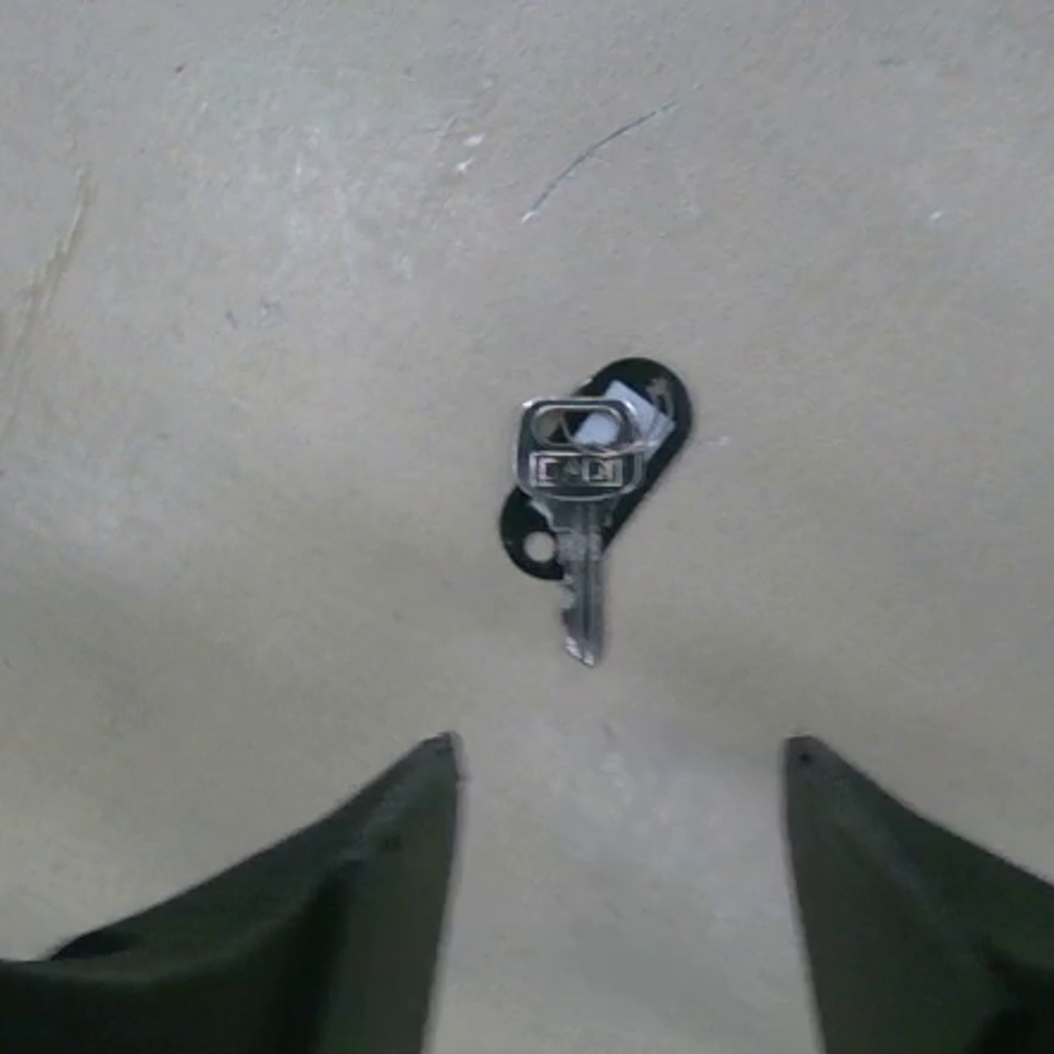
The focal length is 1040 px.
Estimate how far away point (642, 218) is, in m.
0.197
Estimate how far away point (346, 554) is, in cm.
21.0
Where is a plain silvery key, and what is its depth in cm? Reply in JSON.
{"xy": [578, 459], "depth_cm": 20.5}
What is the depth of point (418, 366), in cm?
20.3
